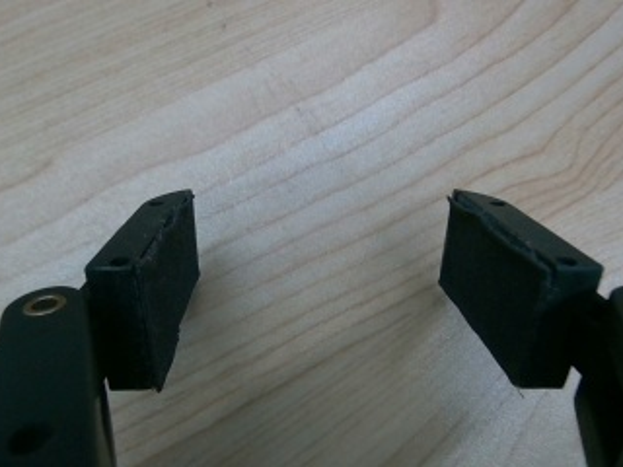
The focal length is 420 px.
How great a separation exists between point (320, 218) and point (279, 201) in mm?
13

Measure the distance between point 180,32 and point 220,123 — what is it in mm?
37

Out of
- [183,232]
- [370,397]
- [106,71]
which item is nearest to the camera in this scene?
[183,232]

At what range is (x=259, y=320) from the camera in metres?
0.110

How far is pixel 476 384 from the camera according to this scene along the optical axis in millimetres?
111

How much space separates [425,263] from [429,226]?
11mm

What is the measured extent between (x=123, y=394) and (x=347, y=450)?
0.057 m

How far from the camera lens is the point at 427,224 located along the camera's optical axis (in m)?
0.122

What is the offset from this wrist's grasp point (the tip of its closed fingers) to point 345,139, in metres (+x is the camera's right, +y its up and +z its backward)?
(0.006, 0.036, -0.015)

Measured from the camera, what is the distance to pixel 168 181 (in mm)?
120

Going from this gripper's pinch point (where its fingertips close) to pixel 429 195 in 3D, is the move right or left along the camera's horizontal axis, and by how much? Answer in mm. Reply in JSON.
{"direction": "right", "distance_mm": 30}

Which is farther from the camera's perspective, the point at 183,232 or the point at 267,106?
the point at 267,106

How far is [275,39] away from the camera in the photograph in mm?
138

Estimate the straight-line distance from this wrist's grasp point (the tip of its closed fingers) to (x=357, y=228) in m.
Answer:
0.014

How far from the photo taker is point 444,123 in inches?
5.22

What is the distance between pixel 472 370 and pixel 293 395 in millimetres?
47

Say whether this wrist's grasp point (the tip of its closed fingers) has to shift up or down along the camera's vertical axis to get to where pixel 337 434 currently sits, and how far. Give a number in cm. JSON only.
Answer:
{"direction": "down", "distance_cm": 4.2}

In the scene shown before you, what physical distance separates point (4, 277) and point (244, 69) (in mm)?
91

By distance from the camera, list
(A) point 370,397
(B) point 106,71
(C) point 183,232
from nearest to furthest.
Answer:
(C) point 183,232 < (A) point 370,397 < (B) point 106,71

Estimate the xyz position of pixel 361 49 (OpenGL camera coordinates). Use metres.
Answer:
(0.016, 0.060, -0.139)

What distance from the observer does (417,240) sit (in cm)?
12.1

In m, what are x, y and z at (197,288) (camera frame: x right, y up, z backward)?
(-0.030, -0.015, -0.111)

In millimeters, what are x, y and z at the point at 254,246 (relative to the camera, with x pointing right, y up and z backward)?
(-16, -3, -116)

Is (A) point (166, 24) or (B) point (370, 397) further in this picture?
(A) point (166, 24)

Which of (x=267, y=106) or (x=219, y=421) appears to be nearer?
(x=219, y=421)

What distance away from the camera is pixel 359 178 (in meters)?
0.125

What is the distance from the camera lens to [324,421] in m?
0.105
